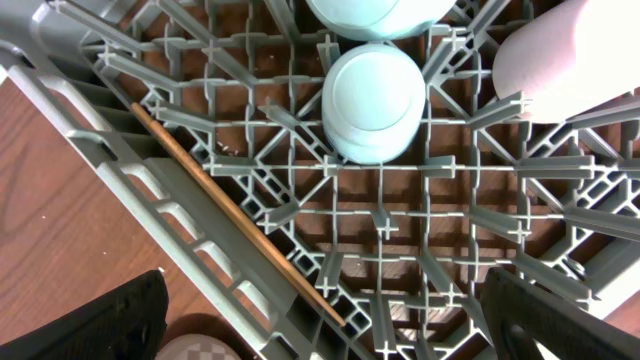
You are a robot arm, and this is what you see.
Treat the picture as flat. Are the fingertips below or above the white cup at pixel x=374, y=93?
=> below
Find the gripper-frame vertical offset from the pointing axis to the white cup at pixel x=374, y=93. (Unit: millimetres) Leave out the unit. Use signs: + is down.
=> -40
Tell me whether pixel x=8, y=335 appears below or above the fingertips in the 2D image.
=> below
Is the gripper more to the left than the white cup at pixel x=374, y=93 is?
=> yes
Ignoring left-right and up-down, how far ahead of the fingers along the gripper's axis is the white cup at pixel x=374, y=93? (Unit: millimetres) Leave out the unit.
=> 109
